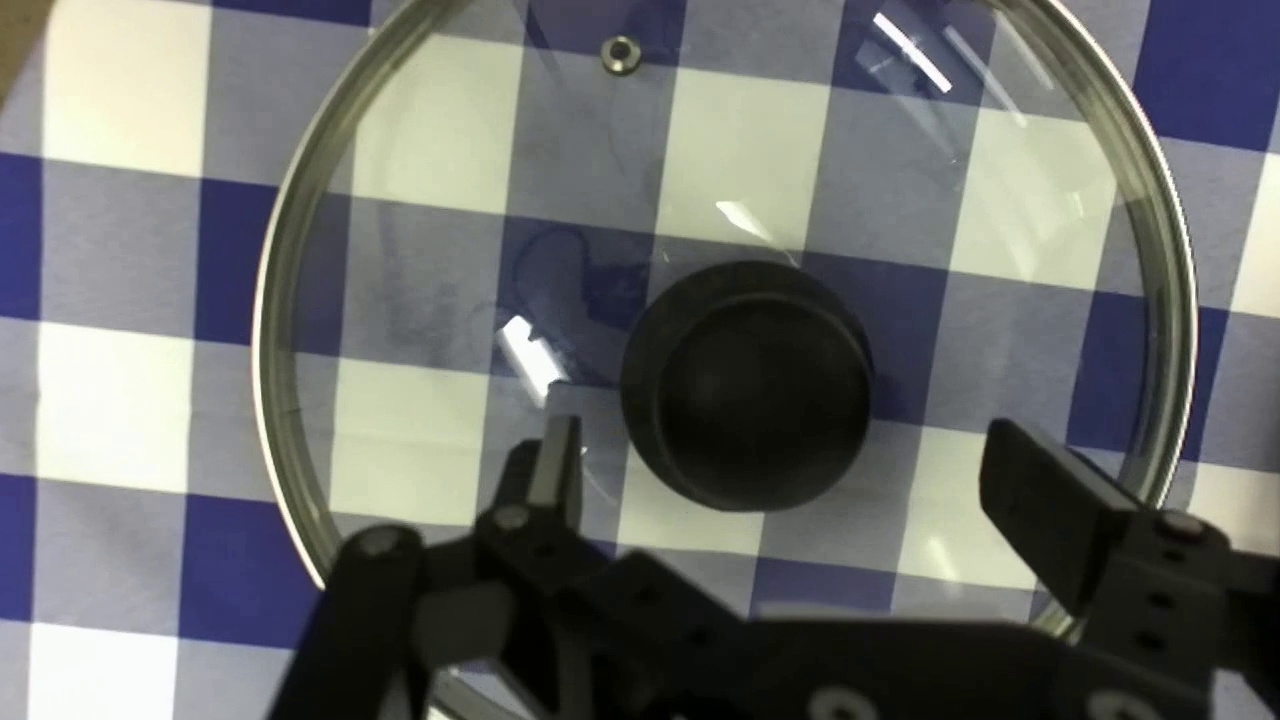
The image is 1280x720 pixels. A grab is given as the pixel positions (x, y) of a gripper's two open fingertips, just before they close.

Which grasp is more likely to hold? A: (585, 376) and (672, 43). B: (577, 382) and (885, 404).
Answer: B

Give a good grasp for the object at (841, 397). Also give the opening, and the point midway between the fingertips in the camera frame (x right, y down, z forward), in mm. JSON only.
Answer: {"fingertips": [[610, 472], [857, 282]], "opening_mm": 76, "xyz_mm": [22, 4, 179]}

